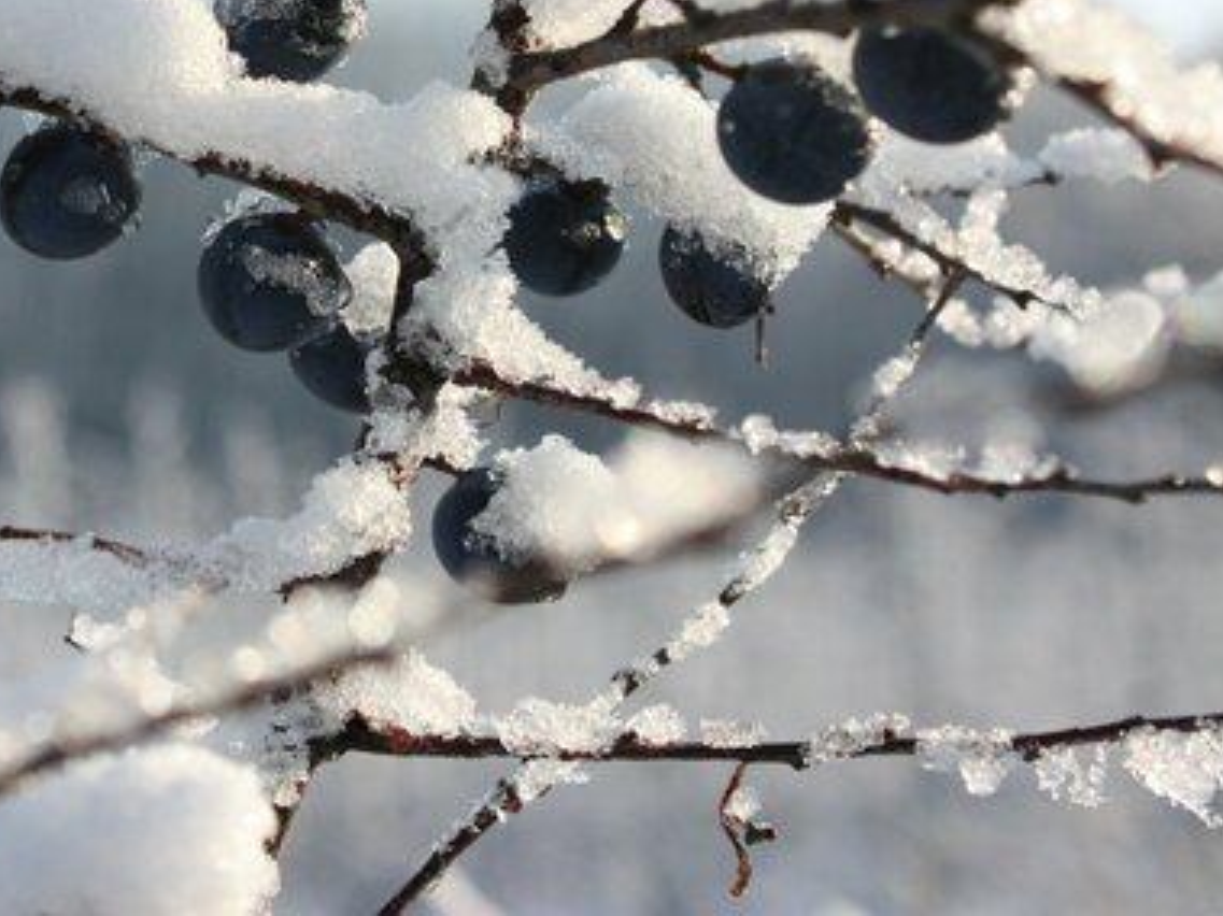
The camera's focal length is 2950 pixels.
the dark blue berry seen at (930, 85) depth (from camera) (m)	0.257
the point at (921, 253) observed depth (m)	0.349
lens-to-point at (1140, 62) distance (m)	0.240
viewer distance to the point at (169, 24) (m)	0.306
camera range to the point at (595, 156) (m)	0.333
